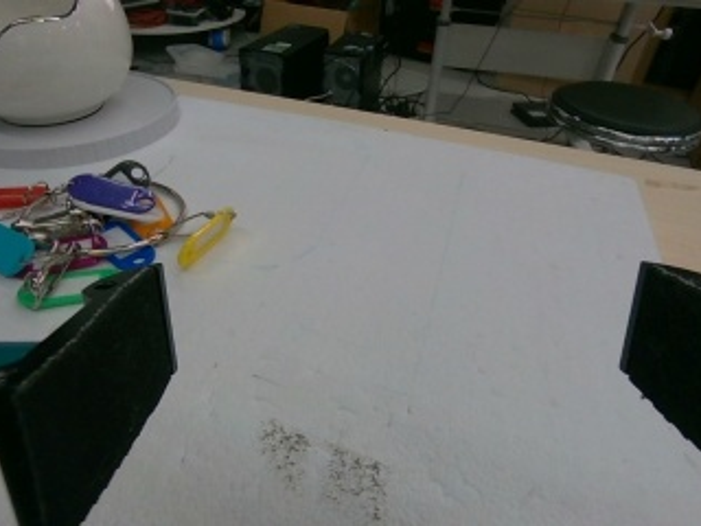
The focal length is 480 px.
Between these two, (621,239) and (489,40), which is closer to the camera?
(621,239)

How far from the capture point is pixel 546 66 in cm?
169.9

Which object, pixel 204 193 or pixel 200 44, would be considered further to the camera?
pixel 200 44

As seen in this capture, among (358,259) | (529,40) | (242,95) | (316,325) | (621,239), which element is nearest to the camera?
(316,325)

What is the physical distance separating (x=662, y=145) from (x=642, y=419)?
974 mm

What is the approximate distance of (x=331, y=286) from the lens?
245 mm

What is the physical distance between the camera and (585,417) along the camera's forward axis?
193mm

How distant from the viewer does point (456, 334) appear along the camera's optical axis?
22.4cm

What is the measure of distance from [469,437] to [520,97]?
2.374 meters

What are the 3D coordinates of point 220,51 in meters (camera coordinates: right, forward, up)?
(-0.735, 2.662, 1.191)

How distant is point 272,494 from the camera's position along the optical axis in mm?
162

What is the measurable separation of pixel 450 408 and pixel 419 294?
0.221 feet

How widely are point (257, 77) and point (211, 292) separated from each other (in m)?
1.506

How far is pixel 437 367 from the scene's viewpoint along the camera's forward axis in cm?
20.9

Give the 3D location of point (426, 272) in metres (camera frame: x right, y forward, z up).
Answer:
(0.041, 0.258, -0.005)

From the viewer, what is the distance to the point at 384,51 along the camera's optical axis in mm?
1834

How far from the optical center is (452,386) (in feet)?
0.660

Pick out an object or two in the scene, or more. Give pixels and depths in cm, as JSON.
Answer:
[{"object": "key tags", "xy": [79, 235], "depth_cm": 25.4}]
